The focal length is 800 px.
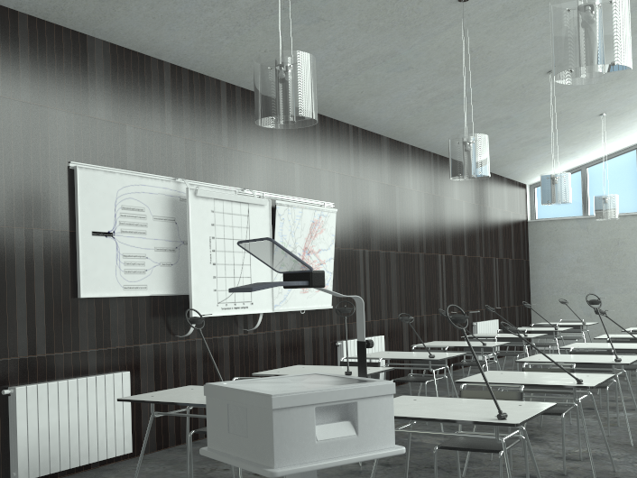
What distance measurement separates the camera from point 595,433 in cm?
670

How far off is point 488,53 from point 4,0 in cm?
511

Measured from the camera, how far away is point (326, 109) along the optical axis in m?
8.98

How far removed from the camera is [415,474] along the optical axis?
17.7ft

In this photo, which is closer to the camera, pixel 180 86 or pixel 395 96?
pixel 180 86

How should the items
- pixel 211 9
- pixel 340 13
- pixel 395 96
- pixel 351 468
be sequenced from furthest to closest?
1. pixel 395 96
2. pixel 340 13
3. pixel 211 9
4. pixel 351 468

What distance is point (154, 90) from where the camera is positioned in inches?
266

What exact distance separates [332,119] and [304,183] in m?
1.05

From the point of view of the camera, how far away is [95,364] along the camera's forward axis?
5938mm

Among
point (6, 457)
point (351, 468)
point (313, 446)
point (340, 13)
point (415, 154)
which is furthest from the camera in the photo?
point (415, 154)

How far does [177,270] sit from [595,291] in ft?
34.3

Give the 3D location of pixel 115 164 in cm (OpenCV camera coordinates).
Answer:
(-158, -58, 627)

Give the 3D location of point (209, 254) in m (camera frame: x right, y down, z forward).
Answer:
(-0.93, 0.14, 6.82)

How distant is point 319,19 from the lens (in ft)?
22.8

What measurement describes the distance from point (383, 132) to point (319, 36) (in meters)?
3.16

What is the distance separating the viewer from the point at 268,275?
7.55m

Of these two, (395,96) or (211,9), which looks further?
(395,96)

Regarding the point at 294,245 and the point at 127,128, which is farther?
the point at 294,245

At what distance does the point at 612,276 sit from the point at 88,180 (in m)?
11.5

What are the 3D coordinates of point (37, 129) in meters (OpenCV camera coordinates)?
(-1.97, -0.76, 5.66)

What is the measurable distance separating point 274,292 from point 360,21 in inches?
105

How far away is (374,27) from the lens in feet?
24.2

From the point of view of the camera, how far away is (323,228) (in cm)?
863
